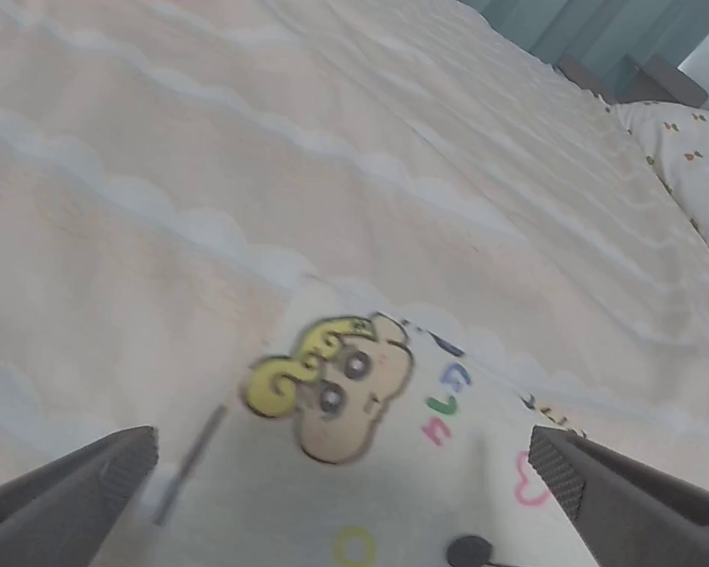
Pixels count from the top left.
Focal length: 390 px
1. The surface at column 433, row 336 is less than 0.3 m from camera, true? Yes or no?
yes
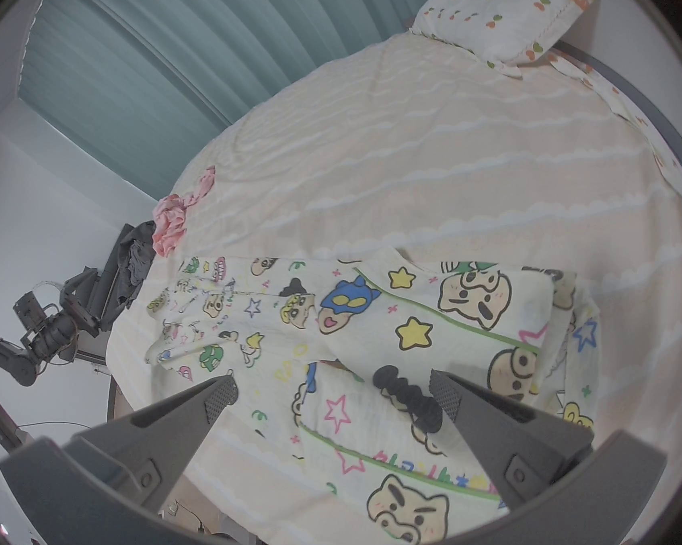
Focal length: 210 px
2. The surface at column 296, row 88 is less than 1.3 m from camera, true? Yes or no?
yes
